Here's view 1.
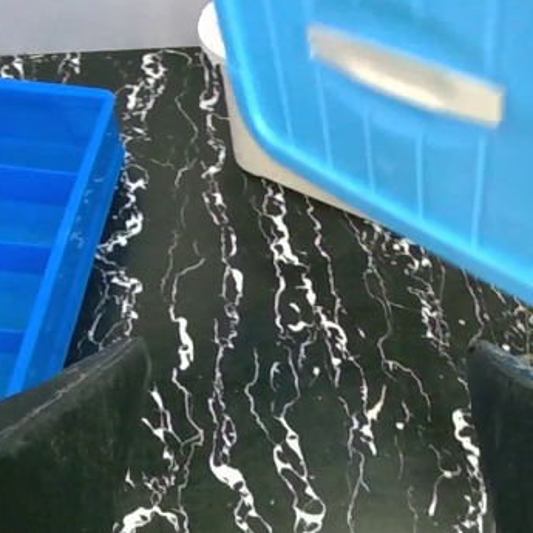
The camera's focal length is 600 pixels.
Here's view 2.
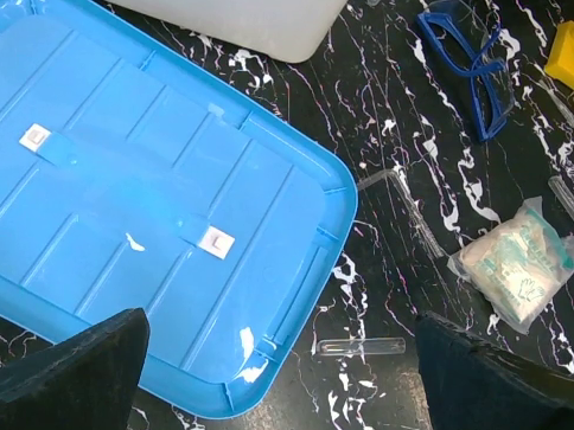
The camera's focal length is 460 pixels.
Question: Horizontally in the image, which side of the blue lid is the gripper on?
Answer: right

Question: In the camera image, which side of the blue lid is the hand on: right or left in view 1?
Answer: left

